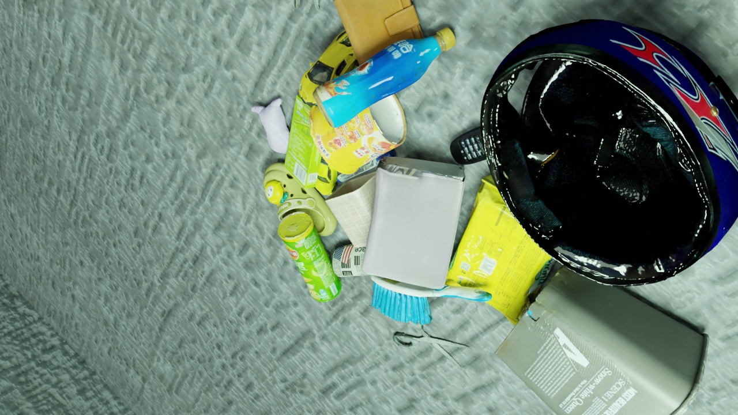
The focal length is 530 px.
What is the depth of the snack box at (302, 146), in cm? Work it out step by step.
Edges: (297, 95), (313, 187)
True size parallel to the image plane: about 17.4 cm
Size in pixels = sqrt((313 - 297)^2 + (187 - 95)^2) = 93 px
Depth = focal length * true size / size in pixels = 530 * 17.4 / 93 = 99.2 cm
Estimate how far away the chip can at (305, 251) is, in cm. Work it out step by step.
Edges: (288, 215), (333, 299)
True size parallel to the image plane: about 19.5 cm
Size in pixels = sqrt((333 - 288)^2 + (299 - 215)^2) = 95 px
Depth = focal length * true size / size in pixels = 530 * 19.5 / 95 = 108.8 cm
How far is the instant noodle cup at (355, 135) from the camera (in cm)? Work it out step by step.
Edges: (310, 134), (406, 134)
True size parallel to the image plane: about 15.6 cm
Size in pixels = 406 - 310 = 96 px
Depth = focal length * true size / size in pixels = 530 * 15.6 / 96 = 86.1 cm
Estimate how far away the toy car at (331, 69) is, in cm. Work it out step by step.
Edges: (300, 97), (352, 46)
True size parallel to the image plane: about 11.5 cm
Size in pixels = sqrt((352 - 300)^2 + (97 - 46)^2) = 73 px
Depth = focal length * true size / size in pixels = 530 * 11.5 / 73 = 83.5 cm
